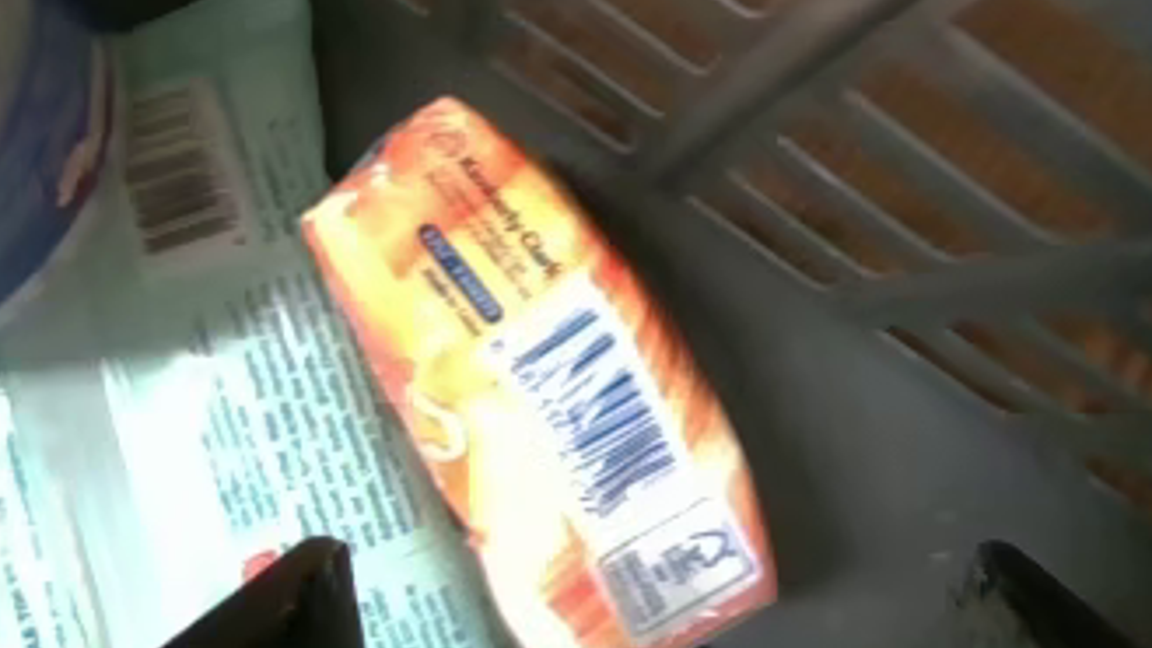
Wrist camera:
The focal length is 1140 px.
Query: To centre the barcode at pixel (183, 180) in the frame, would a left or right pan of the camera help?
Result: Left.
Query: Which side of the image centre is crowded by the barcode, left or right?
Result: Left.
